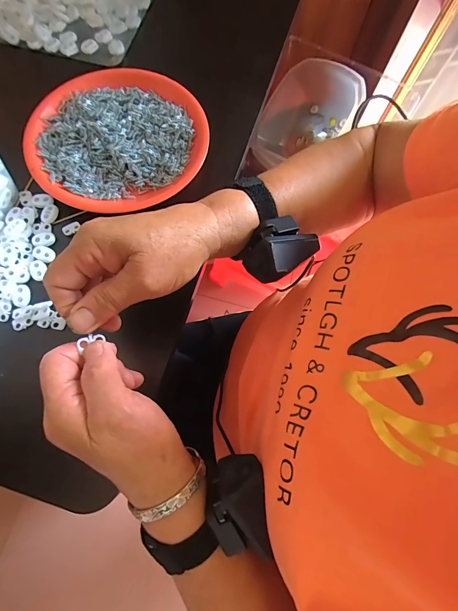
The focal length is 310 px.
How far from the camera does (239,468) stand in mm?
203

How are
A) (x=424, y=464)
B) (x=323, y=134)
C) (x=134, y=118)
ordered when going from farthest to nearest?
1. (x=323, y=134)
2. (x=134, y=118)
3. (x=424, y=464)

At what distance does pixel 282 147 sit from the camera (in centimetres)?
71.2

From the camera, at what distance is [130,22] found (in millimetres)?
426

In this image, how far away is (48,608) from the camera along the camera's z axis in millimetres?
917

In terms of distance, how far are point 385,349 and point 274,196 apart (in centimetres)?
15.2

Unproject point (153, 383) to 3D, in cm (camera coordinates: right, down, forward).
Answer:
(-12.1, 12.5, 50.2)

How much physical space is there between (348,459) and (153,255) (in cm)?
16.2

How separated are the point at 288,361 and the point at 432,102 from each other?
83.3cm

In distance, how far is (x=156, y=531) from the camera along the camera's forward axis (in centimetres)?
19.7

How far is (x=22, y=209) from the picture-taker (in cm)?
33.4

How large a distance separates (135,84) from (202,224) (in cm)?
27.3

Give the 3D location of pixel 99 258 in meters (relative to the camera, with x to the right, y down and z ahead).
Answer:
(-0.084, -0.030, 0.203)

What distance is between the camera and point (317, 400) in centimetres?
18.7

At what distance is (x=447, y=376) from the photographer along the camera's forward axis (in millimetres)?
144

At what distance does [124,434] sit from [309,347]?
0.125 metres

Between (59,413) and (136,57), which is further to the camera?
(136,57)

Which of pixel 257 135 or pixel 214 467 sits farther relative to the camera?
pixel 257 135

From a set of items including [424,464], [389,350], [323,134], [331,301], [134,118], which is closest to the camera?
[424,464]

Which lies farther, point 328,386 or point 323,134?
point 323,134

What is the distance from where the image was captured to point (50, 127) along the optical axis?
1.148ft

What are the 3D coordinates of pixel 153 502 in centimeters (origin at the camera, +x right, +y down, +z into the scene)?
(-4.6, 12.1, 19.3)

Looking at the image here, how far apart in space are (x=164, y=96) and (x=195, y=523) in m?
0.427
